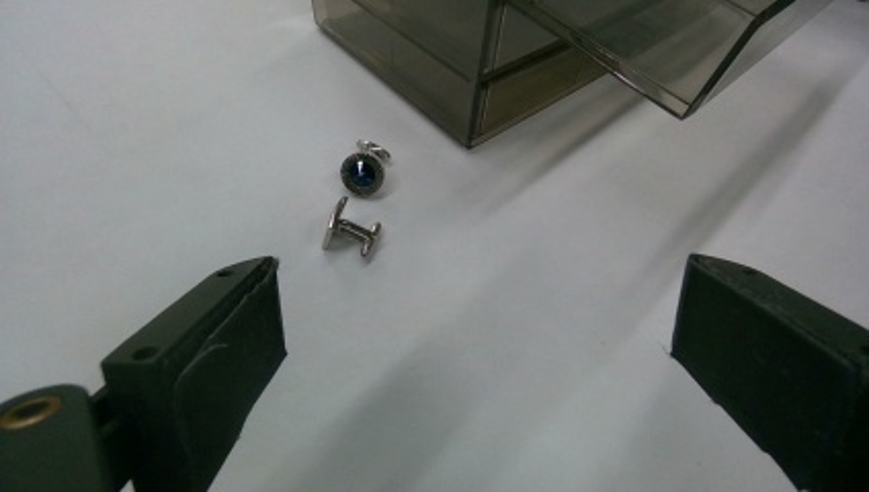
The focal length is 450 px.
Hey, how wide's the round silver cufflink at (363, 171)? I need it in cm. It measures about 1.6 cm.
